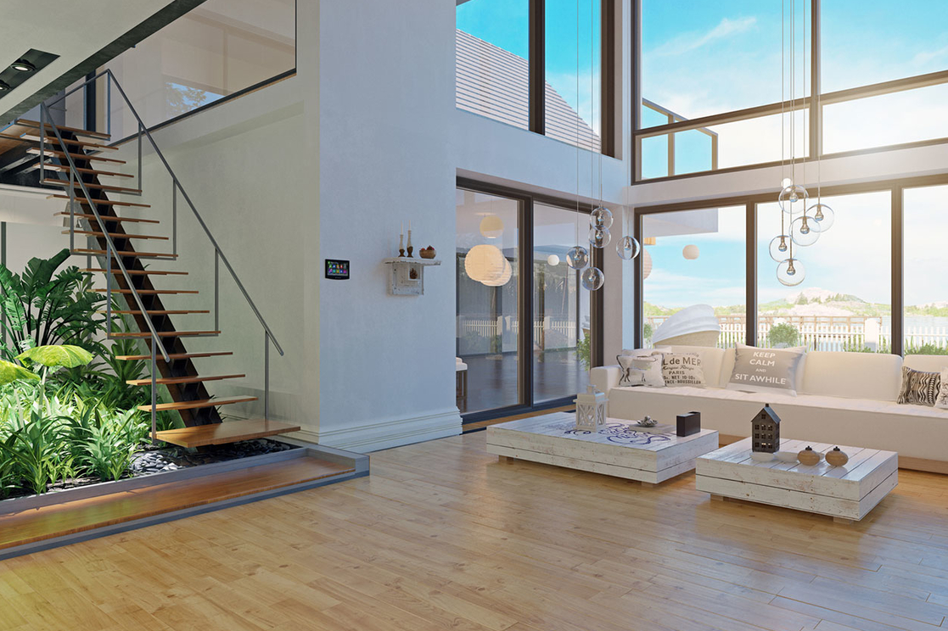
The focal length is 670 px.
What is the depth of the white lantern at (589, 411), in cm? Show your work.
Edge pixels: (591, 385), (591, 431)
Actual size: about 34.2 cm
Size in pixels = 431 - 385 = 46 px
Depth = focal length * actual size / size in pixels = 670 * 34.2 / 46 = 498.1 cm
